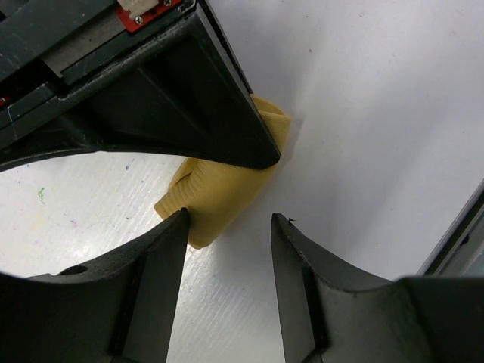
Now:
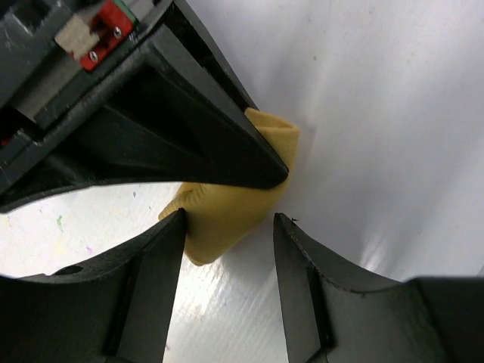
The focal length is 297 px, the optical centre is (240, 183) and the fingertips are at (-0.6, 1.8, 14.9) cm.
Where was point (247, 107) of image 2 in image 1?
[251, 89]
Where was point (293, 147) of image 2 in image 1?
[285, 133]
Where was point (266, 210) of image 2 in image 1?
[259, 190]
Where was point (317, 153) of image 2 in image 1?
[303, 141]
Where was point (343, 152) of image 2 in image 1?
[326, 141]
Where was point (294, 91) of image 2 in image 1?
[289, 80]
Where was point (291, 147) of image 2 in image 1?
[284, 133]
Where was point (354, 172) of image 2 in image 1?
[333, 161]
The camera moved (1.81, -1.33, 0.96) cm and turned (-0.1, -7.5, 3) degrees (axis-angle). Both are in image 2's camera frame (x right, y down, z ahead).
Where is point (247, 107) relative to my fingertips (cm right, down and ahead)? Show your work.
Match in image 1: (251, 89)
Lens distortion: small
Corrected for the turn = (251, 89) rotated by (0.1, 7.5, -3) degrees = (285, 86)
Shift in x = 285 - 247 = 38 px
Pixels from centre = 285 - 240 = 45 px
Depth = (focal length * move right - pixels from centre * move ahead) / shift = (297 * 1.81 - 45 * 0.96) / 38 = (537.57 - 43.2) / 38 = 494.37 / 38 = 13.0 cm
Right of the camera = (x - centre x) * depth / focal length = (247 - 240) * 13.0 / 297 = 0.3 cm
Down from the camera = (y - centre y) * depth / focal length = (107 - 183) * 13.0 / 297 = -3.3 cm
Offset = (right, down, depth) - fingertips = (0.3, -3.3, 13.0) - (-0.6, 1.8, 14.9) = (0.9, -5.1, -1.9) cm
Would closing now pinch that exact spot? no
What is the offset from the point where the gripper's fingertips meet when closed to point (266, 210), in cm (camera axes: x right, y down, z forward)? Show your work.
Match in image 1: (259, 190)
Lens distortion: small
Corrected for the turn = (259, 190) rotated by (0.1, 7.5, -3) degrees = (299, 188)
Shift in x = 299 - 266 = 33 px
Pixels from centre = 299 - 240 = 59 px
Depth = (focal length * move right - pixels from centre * move ahead) / shift = (297 * 1.81 - 59 * 0.96) / 33 = (537.57 - 56.64) / 33 = 480.93 / 33 = 14.6 cm
Right of the camera = (x - centre x) * depth / focal length = (266 - 240) * 14.6 / 297 = 1.3 cm
Down from the camera = (y - centre y) * depth / focal length = (210 - 183) * 14.6 / 297 = 1.3 cm
Offset = (right, down, depth) - fingertips = (1.3, 1.3, 14.6) - (-0.6, 1.8, 14.9) = (1.9, -0.5, -0.3) cm
Would closing now pinch that exact spot? yes
